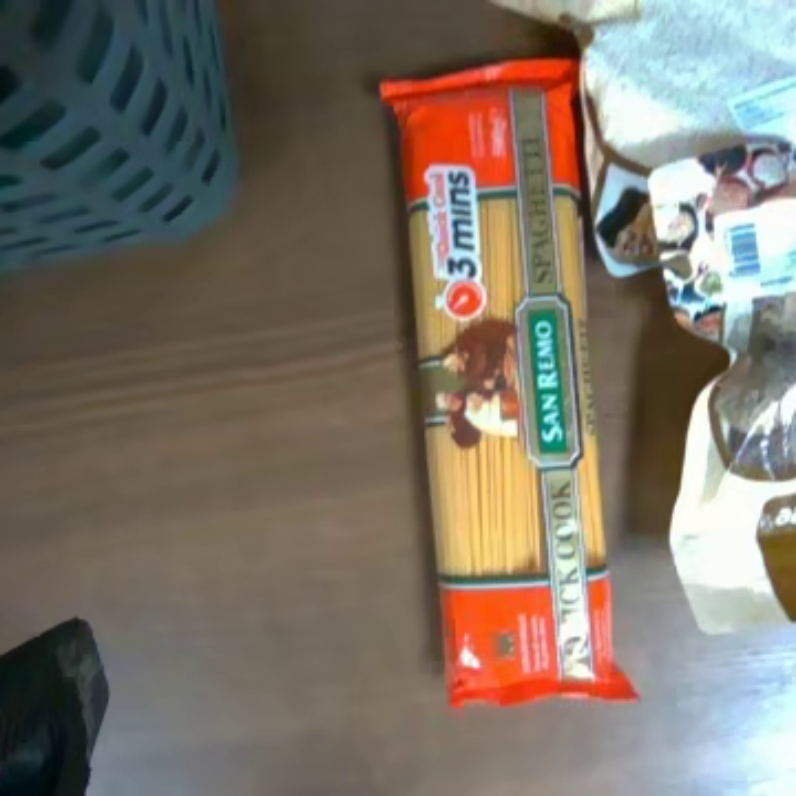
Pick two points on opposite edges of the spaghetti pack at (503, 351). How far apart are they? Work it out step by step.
Real size ≈ 30.1 cm
Edge pixels: (477, 69), (535, 697)
Size in pixels = sqrt((535 - 477)^2 + (697 - 69)^2) = 631 px
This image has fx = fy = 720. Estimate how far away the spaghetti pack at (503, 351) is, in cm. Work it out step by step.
Depth = focal length * real size / size in pixels = 720 * 30.1 / 631 = 34.3 cm
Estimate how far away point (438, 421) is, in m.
0.34
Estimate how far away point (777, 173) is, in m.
0.32
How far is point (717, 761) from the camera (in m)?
0.36
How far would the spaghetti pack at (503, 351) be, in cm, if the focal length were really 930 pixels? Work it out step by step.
Depth = focal length * real size / size in pixels = 930 * 30.1 / 631 = 44.4 cm
